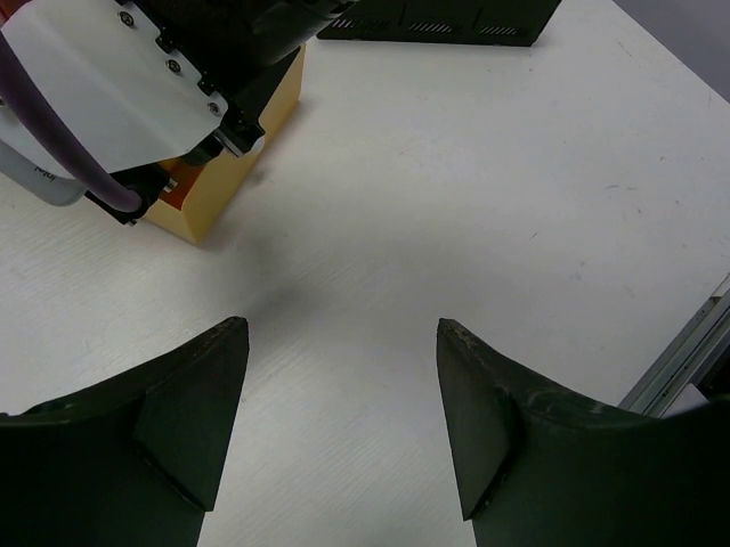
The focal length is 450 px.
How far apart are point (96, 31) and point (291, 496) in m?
0.29

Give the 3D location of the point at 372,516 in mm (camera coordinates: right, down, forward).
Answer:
(12, 172, 321)

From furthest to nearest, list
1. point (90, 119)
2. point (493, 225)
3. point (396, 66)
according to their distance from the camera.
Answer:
point (396, 66), point (493, 225), point (90, 119)

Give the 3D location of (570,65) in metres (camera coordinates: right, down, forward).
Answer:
(0.250, -0.248, 0.516)

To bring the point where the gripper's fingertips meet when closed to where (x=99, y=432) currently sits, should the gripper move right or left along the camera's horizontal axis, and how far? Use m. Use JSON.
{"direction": "left", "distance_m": 0.033}

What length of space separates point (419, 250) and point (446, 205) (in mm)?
56

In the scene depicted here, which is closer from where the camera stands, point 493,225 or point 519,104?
point 493,225

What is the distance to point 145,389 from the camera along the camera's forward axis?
0.09m

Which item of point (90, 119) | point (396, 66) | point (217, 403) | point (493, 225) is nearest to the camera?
point (217, 403)

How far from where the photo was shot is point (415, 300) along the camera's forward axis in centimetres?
38.4

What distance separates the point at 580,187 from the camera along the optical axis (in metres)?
0.46

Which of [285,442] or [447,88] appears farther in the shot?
[447,88]

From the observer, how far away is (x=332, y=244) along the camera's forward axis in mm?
389

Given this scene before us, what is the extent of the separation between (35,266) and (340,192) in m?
0.25

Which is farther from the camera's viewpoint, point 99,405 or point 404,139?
point 404,139

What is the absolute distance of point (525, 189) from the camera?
1.454 ft

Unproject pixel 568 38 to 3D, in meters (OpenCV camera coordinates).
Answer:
(0.255, -0.288, 0.532)

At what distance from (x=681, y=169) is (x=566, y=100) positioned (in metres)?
0.15

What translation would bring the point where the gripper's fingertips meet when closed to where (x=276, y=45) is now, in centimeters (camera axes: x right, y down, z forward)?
(-2.6, -10.7, 2.4)

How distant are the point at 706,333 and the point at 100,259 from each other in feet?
1.78

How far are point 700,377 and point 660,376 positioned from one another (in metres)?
0.04

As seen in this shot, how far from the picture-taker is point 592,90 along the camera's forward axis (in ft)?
1.67

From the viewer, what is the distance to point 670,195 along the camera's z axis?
0.47 meters

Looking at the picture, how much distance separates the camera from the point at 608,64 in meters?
0.53

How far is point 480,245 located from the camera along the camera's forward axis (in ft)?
1.35

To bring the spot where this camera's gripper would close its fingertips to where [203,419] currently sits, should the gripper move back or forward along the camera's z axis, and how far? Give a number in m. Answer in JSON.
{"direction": "back", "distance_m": 0.041}

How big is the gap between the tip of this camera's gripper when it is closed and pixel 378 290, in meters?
0.23
